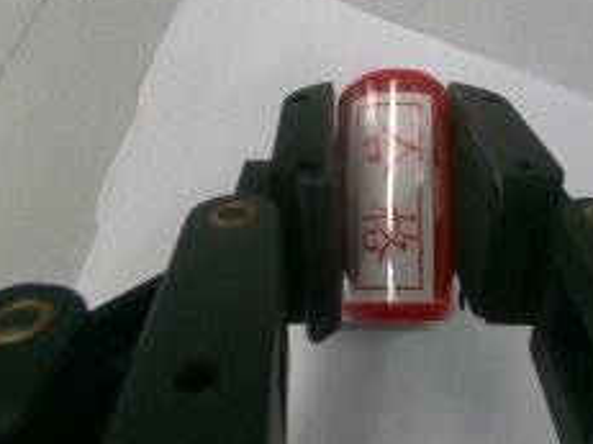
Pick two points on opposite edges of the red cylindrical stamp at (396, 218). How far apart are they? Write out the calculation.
True span ~ 4.8 cm
Edge pixels: (392, 70), (399, 324)
Span in the image = sqrt((399 - 392)**2 + (324 - 70)**2) = 254 px
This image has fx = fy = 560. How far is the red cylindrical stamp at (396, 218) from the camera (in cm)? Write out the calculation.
Depth = focal length * true span / span in the image = 560 * 4.8 / 254 = 10.6 cm
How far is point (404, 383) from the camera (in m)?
0.125
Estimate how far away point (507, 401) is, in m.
0.125
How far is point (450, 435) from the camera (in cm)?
12.3
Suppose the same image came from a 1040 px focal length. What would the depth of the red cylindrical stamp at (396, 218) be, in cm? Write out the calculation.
Depth = focal length * true span / span in the image = 1040 * 4.8 / 254 = 19.7 cm
